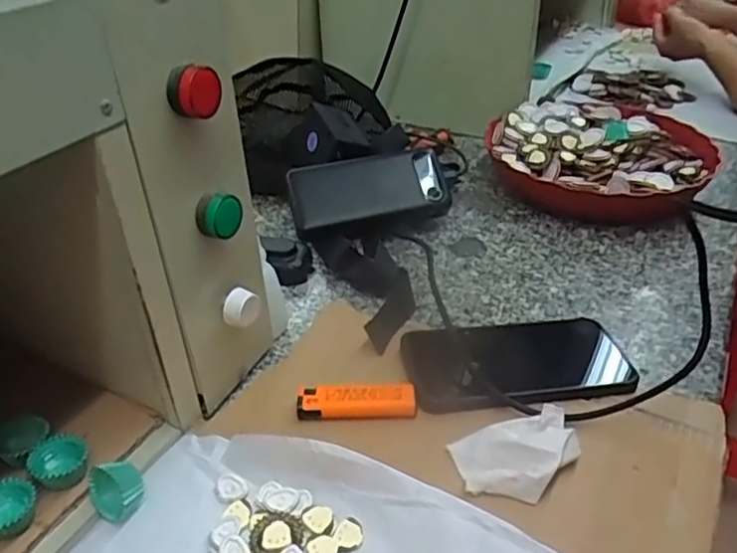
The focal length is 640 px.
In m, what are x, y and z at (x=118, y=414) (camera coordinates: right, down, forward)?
(-0.168, 0.093, 0.432)

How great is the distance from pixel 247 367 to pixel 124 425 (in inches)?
3.78

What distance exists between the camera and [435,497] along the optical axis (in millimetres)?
365

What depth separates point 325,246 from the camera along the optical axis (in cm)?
60.7

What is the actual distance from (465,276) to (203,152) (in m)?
0.290

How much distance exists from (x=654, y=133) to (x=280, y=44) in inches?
20.19

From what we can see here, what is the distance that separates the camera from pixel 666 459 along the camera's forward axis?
0.406 meters

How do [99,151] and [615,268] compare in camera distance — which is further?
[615,268]

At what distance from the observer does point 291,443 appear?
0.388 m

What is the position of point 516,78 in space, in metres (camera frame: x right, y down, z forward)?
(0.191, -0.256, 0.825)

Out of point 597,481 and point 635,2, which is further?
point 635,2

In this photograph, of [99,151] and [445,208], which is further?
[445,208]

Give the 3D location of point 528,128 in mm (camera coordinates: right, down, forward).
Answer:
(190, -175, 760)

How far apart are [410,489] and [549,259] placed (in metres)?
0.310

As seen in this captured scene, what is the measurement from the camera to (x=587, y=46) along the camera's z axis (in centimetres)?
113.9

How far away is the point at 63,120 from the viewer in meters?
0.299

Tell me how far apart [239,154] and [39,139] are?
0.435 feet

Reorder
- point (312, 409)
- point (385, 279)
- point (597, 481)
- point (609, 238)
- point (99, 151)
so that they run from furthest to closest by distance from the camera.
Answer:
point (609, 238), point (385, 279), point (312, 409), point (597, 481), point (99, 151)

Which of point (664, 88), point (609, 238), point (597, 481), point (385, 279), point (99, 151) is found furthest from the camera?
point (664, 88)

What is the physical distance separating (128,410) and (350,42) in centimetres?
75.8

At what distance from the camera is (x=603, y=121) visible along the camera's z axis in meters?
0.737

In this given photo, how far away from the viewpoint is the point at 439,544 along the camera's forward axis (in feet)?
1.135

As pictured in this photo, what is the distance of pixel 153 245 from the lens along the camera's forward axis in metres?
0.357
